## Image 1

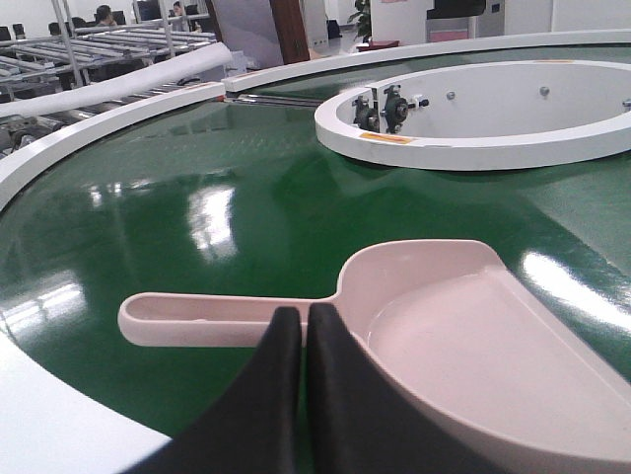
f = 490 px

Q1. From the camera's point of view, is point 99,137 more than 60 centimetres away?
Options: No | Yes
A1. Yes

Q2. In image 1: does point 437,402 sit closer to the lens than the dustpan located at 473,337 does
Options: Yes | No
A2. Yes

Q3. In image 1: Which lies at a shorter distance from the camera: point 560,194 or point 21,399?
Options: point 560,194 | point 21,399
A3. point 21,399

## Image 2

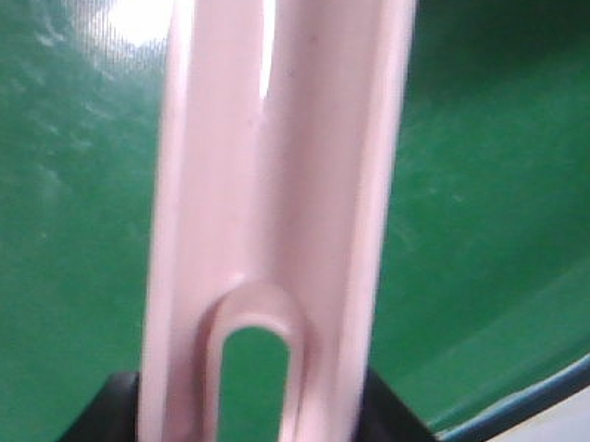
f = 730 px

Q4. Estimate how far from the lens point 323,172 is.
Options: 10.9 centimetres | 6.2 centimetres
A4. 10.9 centimetres

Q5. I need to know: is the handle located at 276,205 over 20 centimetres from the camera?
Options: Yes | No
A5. No

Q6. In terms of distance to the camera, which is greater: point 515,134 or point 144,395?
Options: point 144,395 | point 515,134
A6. point 515,134

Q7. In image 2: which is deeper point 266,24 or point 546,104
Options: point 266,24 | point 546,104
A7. point 546,104

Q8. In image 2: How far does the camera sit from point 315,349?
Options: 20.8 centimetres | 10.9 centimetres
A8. 10.9 centimetres

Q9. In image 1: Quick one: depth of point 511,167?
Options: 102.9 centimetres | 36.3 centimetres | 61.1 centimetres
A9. 61.1 centimetres

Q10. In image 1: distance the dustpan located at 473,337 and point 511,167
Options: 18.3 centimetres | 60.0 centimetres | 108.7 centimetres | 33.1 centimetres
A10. 33.1 centimetres

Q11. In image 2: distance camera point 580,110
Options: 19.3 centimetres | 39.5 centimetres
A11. 19.3 centimetres

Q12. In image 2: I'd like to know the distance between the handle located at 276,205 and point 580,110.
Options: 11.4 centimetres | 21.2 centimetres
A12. 11.4 centimetres

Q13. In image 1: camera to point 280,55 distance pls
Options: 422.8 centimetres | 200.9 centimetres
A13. 200.9 centimetres

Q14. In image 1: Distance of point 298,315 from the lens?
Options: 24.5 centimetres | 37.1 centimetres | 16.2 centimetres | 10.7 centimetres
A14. 10.7 centimetres

